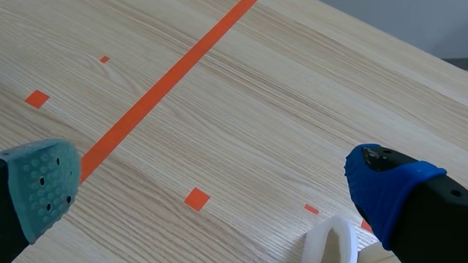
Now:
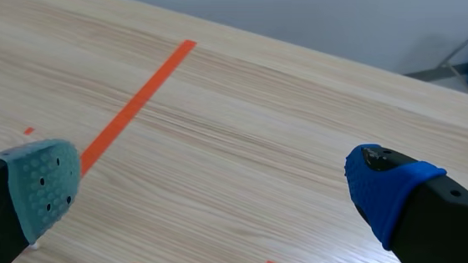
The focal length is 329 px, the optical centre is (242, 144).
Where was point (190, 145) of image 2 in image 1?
[247, 95]
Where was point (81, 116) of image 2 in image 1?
[151, 53]
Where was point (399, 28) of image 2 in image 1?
[443, 10]
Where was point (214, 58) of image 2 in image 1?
[273, 17]
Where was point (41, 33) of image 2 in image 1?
out of view
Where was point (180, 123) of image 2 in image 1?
[239, 73]
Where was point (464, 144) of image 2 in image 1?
out of view
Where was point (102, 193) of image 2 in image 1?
[169, 125]
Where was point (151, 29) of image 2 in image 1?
out of view
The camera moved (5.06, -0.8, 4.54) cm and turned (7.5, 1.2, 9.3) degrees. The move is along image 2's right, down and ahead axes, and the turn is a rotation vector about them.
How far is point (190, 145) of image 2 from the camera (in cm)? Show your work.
In image 1: (247, 95)
Lens distortion: small
With the camera's turn undone = (247, 95) rotated by (-7.5, -1.2, -9.3) degrees = (236, 139)
Shift in x = 236 − 190 = 46 px
Pixels from centre = 236 − 242 = -6 px
Depth = (focal length × move right − pixels from centre × move ahead) / shift = (329 × 5.06 − (-6) × 4.54) / 46 = (1664.74 − (-27.24)) / 46 = 1691.98 / 46 = 36.8 cm
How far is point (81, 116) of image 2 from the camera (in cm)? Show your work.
In image 1: (151, 53)
Lens distortion: small
With the camera's turn undone = (151, 53) rotated by (-7.5, -1.2, -9.3) degrees = (136, 113)
Shift in x = 136 − 81 = 55 px
Pixels from centre = 136 − 242 = -106 px
Depth = (focal length × move right − pixels from centre × move ahead) / shift = (329 × 5.06 − (-106) × 4.54) / 55 = (1664.74 − (-481.24)) / 55 = 2145.98 / 55 = 39.0 cm
